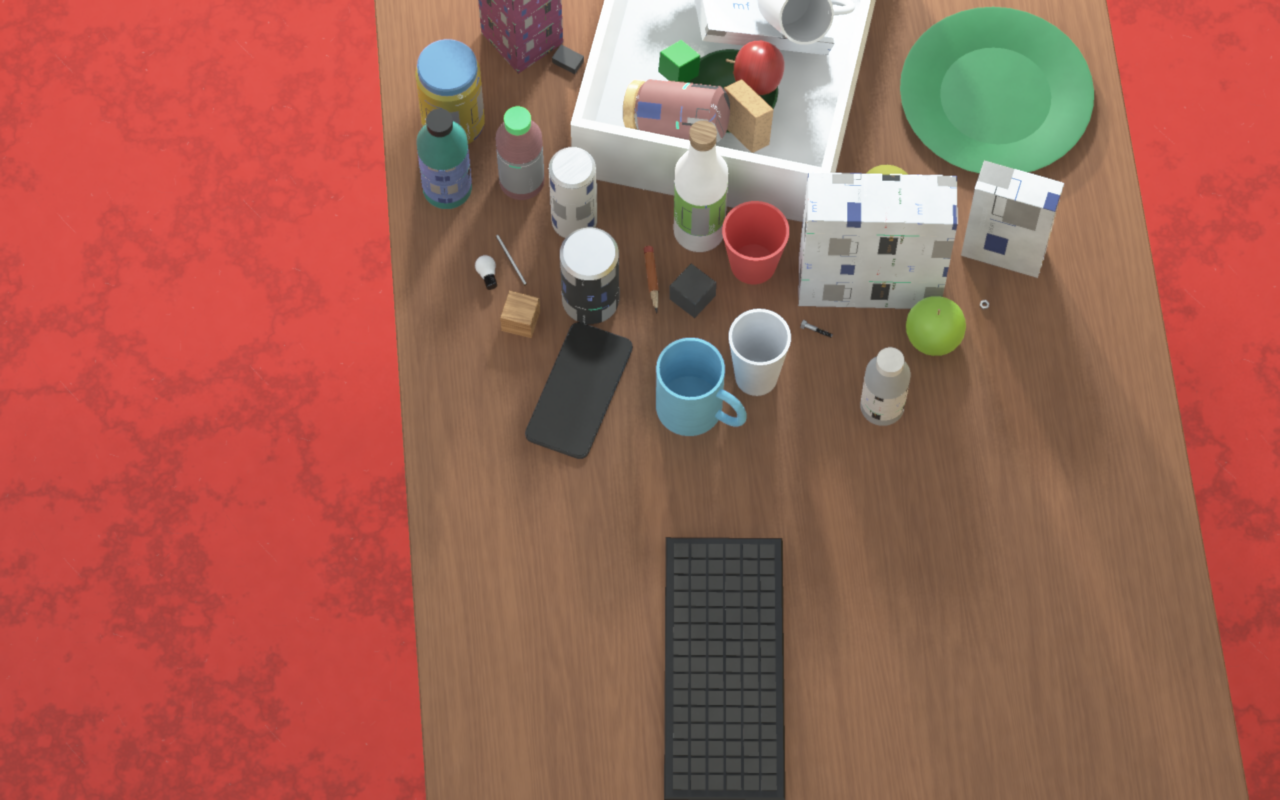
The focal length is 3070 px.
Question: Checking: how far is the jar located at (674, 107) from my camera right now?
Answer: 3.52 m

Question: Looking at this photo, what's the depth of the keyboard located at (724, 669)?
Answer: 3.34 m

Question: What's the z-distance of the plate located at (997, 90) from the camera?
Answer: 3.65 m

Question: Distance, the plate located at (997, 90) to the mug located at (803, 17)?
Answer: 0.25 m

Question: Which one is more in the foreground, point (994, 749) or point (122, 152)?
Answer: point (994, 749)

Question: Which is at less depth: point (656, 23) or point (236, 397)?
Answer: point (656, 23)

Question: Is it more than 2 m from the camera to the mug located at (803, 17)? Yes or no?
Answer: yes

